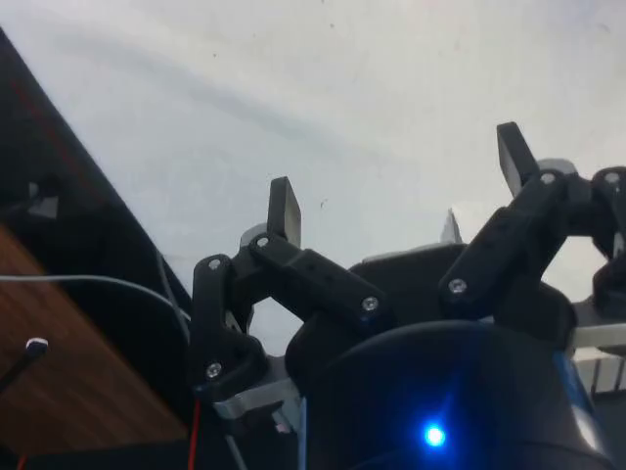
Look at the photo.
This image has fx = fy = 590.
nearer the camera? the surface at x=288, y=123 or the surface at x=57, y=435
the surface at x=288, y=123
What's the distance to the surface at x=59, y=419 from the camera position? Roughly is fine.
around 1.8 m
Estimate the distance that separates the surface at x=199, y=93 and the surface at x=57, y=435. Roughly is fine.
around 1.6 m
What's the z-distance of the surface at x=58, y=305 from the camera? Roughly is fine.
around 1.4 m
The surface at x=288, y=123 from the surface at x=59, y=419, distance? Roughly is fine.
around 1.5 m
Depth check: which is nearer the camera, the surface at x=109, y=258 or the surface at x=199, y=93?
the surface at x=199, y=93
